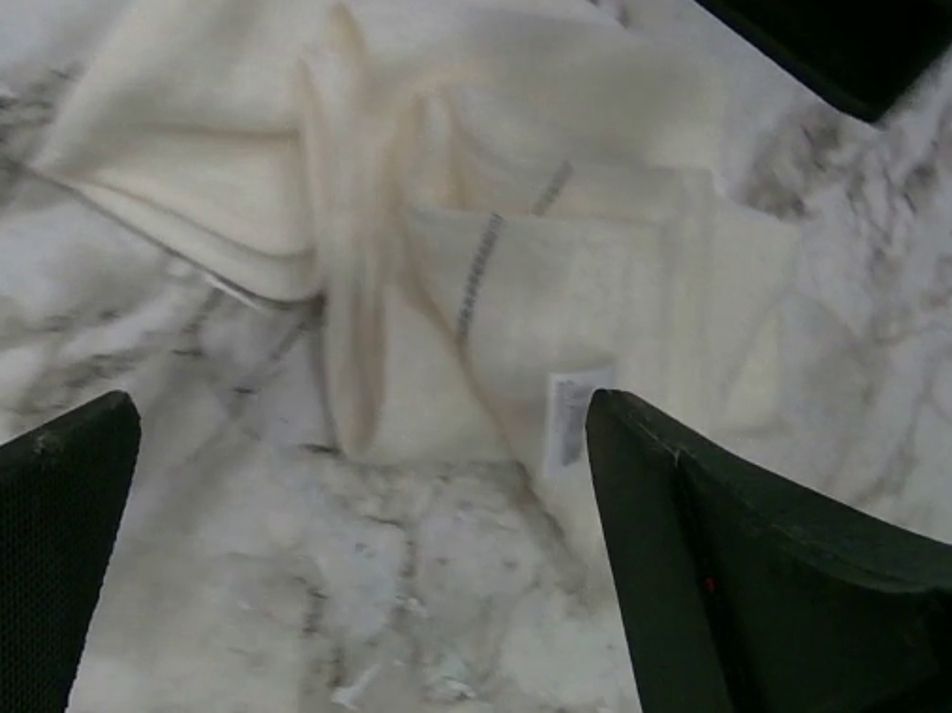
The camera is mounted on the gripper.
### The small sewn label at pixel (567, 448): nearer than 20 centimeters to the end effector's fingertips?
yes

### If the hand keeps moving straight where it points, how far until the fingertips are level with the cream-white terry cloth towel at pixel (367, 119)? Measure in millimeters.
118

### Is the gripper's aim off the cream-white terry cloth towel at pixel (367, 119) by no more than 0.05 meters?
yes

